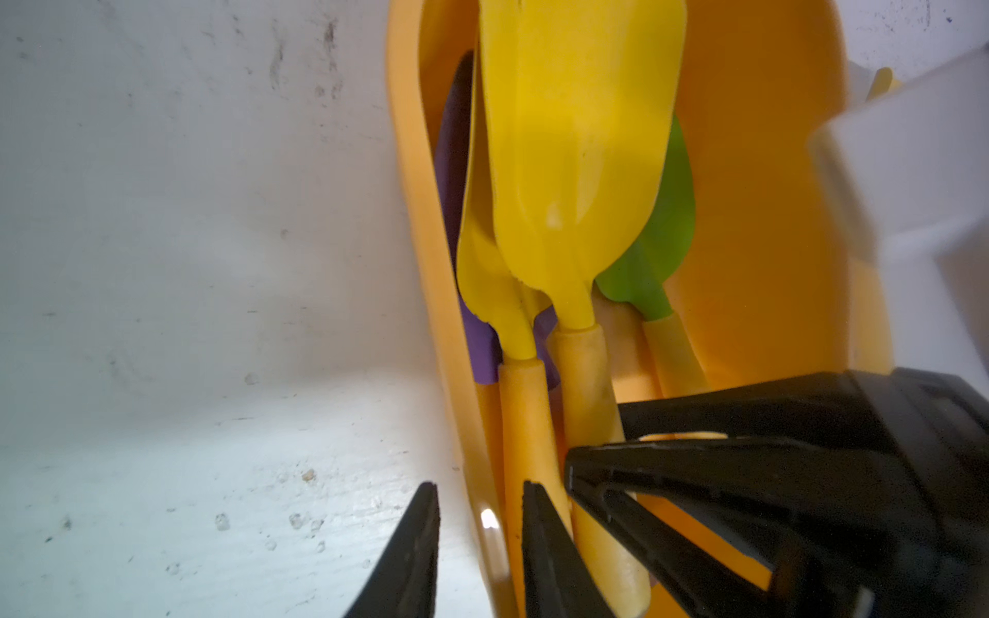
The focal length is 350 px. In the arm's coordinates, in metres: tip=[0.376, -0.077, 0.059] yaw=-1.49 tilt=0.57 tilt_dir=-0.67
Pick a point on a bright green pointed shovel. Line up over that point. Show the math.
Bright green pointed shovel: pixel (633, 277)
Going straight down, the gripper lands at: (438, 429)
Error right in the picture ≈ 0.094 m
Error up in the picture ≈ 0.058 m
Picture right, in the arm's axes = (cos(yaw), sin(yaw)) = (cos(-1.49), sin(-1.49)) = (0.081, -0.997)
Picture up, in the arm's axes = (-sin(yaw), cos(yaw)) = (0.997, 0.081)
Move = error right × picture right + error up × picture up = 0.094 × (0.081, -0.997) + 0.058 × (0.997, 0.081) = (0.065, -0.089) m
Goal = tip + move = (0.376, -0.077) + (0.065, -0.089) = (0.441, -0.166) m
Length of the move = √(0.065² + (-0.089)²) = 0.110 m
Already lined up (within 0.02 m)? 0.110 ≥ 0.02, so no
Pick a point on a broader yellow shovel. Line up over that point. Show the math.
Broader yellow shovel: pixel (578, 61)
Going straight down, the gripper lands at: (438, 429)
Error right in the picture ≈ 0.030 m
Error up in the picture ≈ 0.116 m
Picture right, in the arm's axes = (cos(yaw), sin(yaw)) = (cos(-1.49), sin(-1.49)) = (0.081, -0.997)
Picture up, in the arm's axes = (-sin(yaw), cos(yaw)) = (0.997, 0.081)
Move = error right × picture right + error up × picture up = 0.030 × (0.081, -0.997) + 0.116 × (0.997, 0.081) = (0.118, -0.021) m
Goal = tip + move = (0.376, -0.077) + (0.118, -0.021) = (0.494, -0.098) m
Length of the move = √(0.118² + (-0.021)²) = 0.120 m
Already lined up (within 0.02 m)? 0.120 ≥ 0.02, so no
